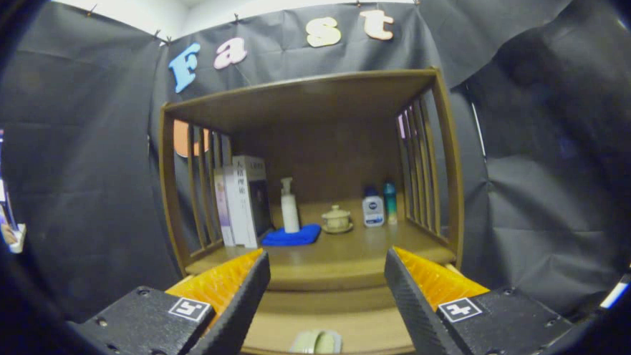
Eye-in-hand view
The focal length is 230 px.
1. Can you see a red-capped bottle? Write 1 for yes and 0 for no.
0
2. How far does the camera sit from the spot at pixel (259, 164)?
664 mm
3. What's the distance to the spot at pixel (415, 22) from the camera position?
908 mm
